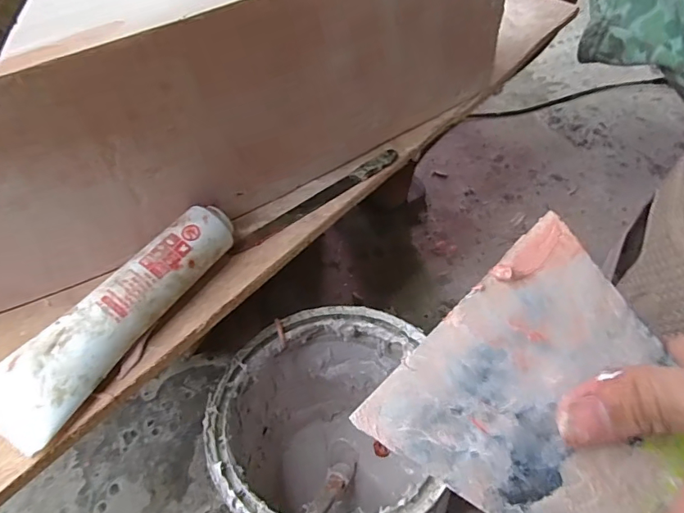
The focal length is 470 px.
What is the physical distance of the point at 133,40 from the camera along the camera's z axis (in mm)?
235

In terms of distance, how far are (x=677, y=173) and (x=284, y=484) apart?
49.1cm

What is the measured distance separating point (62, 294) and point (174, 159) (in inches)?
4.58

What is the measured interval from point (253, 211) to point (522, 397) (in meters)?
0.227

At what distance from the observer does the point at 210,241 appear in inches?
11.39

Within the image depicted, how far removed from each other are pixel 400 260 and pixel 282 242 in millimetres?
360

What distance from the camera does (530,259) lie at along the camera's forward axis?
0.636 feet

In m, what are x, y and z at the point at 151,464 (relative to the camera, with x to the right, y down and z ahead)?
(-0.201, 0.220, 0.483)

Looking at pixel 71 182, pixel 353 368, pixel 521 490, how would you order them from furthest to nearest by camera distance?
pixel 353 368
pixel 71 182
pixel 521 490

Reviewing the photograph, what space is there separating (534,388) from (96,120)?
0.247 meters

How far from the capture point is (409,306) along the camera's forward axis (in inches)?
23.36

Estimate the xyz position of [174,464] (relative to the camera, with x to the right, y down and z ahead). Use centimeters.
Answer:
(-17.7, 21.9, 48.2)

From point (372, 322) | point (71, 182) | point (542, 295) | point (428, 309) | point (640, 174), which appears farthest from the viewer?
point (640, 174)

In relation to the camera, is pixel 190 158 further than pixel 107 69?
Yes

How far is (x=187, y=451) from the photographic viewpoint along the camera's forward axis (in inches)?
19.26

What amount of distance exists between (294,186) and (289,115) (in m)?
0.054

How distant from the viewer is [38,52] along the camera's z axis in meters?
0.226

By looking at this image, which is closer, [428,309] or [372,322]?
[372,322]

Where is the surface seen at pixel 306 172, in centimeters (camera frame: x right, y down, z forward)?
(-2.7, -6.2, 35.3)

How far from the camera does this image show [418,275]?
63.4 centimetres

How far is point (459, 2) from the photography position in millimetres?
351

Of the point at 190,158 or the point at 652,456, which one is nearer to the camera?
the point at 652,456

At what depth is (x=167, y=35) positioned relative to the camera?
0.798 feet
